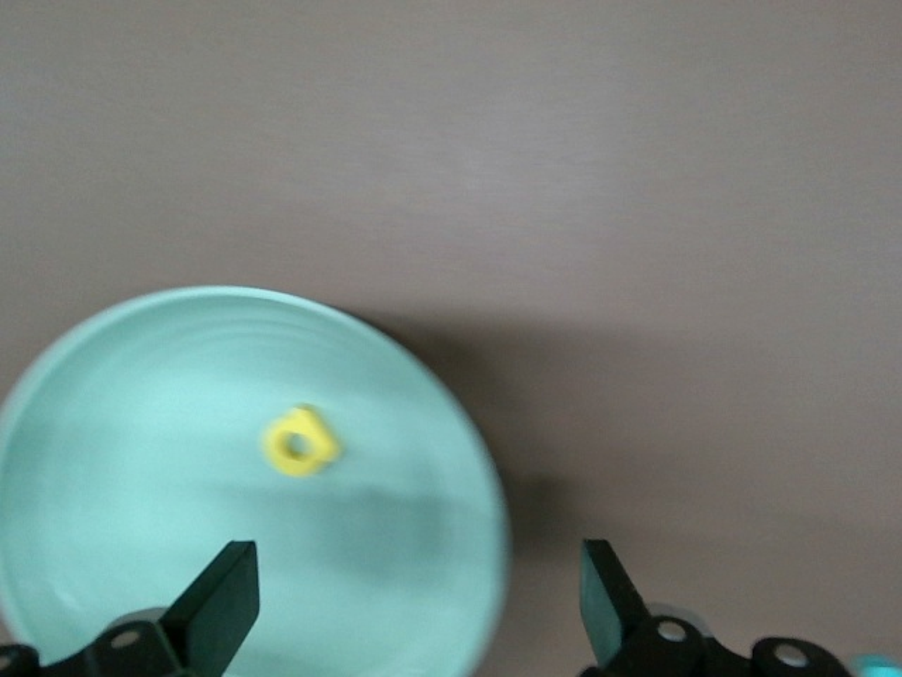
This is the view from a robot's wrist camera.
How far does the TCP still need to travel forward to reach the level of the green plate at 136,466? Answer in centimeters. Close to 5.6 centimeters.
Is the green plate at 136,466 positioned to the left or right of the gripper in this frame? For the green plate at 136,466, it's left.
